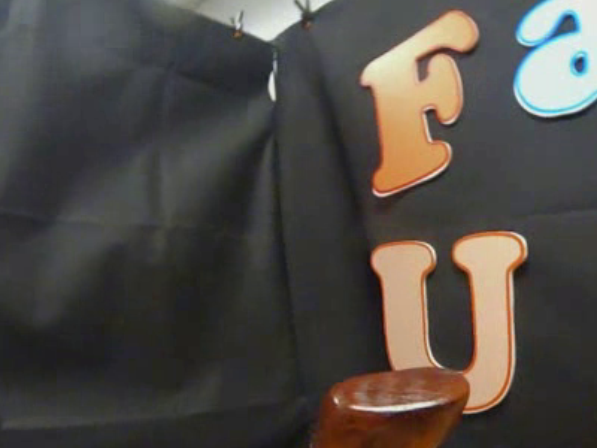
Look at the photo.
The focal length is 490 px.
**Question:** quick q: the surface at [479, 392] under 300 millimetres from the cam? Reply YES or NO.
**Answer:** NO

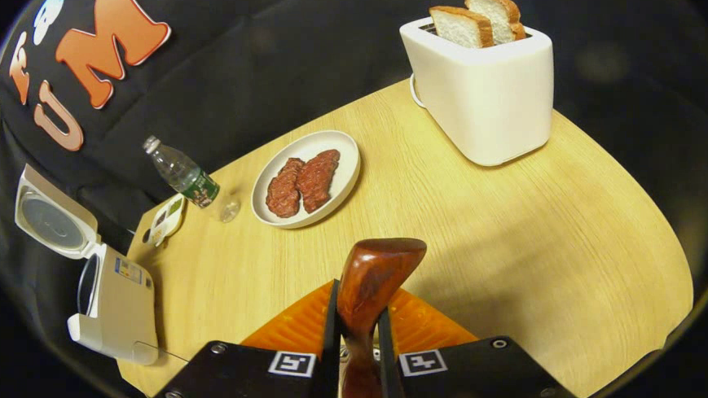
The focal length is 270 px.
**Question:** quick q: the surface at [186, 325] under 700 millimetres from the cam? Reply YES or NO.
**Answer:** YES

